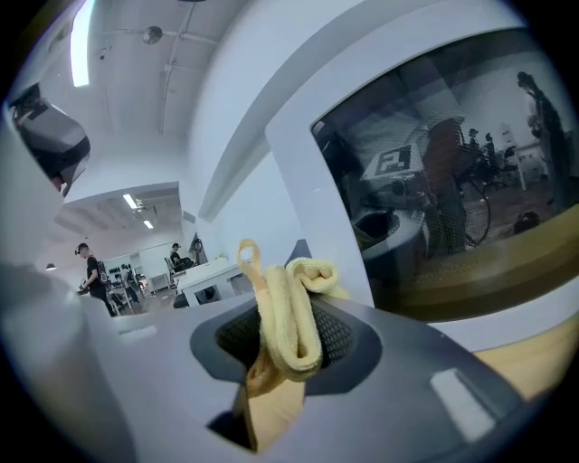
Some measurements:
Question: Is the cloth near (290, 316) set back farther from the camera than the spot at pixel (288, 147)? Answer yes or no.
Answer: no

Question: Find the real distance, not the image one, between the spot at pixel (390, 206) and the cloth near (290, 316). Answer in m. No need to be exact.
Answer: roughly 0.09 m

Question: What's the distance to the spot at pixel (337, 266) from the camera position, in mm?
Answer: roughly 103 mm

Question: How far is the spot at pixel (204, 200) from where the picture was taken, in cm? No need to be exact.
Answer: roughly 137 cm

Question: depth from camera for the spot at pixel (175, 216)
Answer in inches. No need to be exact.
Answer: roughly 163 in

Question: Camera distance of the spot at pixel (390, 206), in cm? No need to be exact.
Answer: roughly 7 cm

